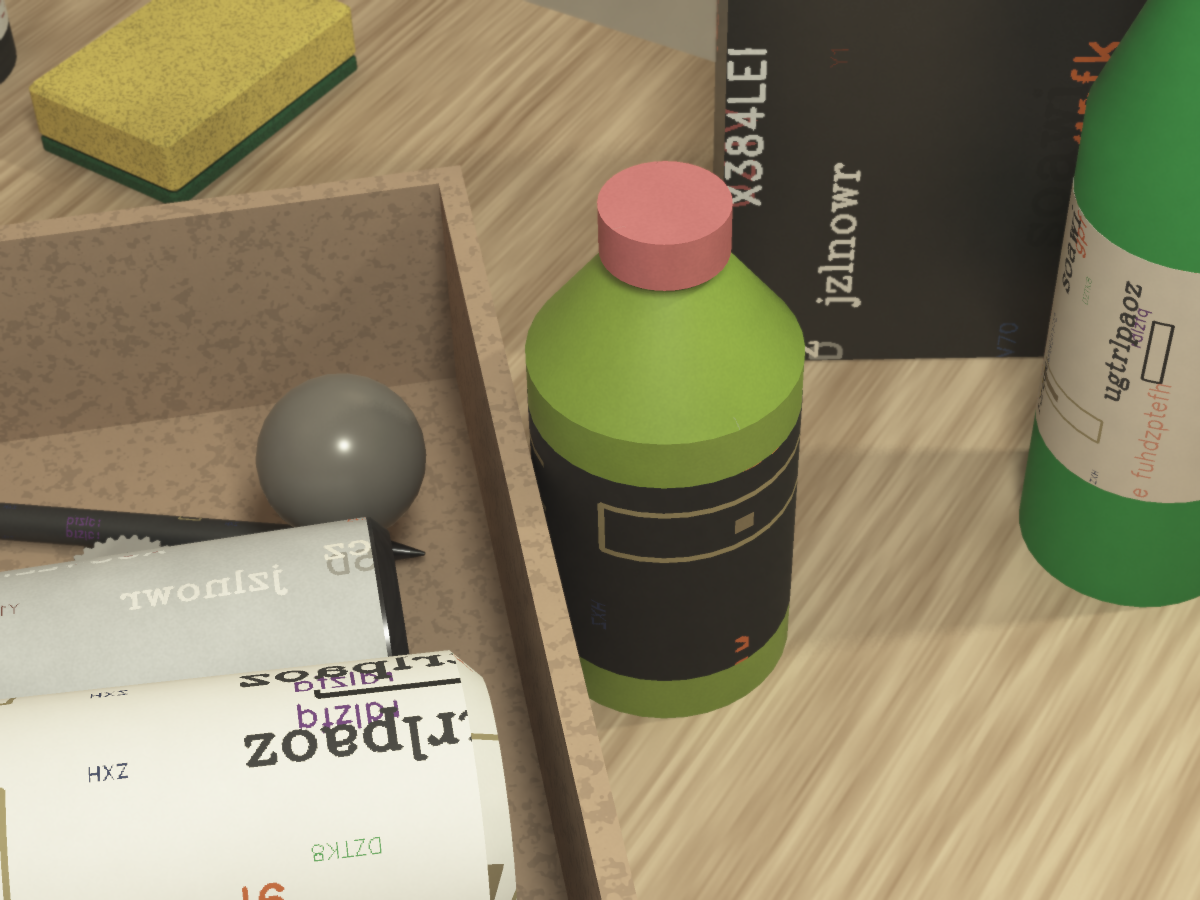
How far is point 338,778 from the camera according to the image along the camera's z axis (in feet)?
1.40

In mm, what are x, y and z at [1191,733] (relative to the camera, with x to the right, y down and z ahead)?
(149, 72, 547)

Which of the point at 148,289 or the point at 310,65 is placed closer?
the point at 148,289

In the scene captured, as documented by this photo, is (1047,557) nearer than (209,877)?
No

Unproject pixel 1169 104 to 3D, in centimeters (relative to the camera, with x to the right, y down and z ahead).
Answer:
(12.6, -7.6, 47.9)

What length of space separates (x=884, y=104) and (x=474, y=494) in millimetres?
156

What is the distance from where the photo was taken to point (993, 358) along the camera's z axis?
0.65 meters

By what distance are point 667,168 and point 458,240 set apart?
10.3cm

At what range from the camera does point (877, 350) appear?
2.121 ft

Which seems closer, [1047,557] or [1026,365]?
[1047,557]

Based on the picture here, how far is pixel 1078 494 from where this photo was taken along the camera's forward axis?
561 mm

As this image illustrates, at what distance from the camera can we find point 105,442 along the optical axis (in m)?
0.63

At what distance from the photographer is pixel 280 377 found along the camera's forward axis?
0.63m

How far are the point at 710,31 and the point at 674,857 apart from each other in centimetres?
160.9

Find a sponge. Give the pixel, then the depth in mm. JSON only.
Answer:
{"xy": [191, 88], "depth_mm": 711}

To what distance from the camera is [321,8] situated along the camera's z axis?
29.29 inches

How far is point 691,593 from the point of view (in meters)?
0.52

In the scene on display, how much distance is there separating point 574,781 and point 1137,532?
18.7cm
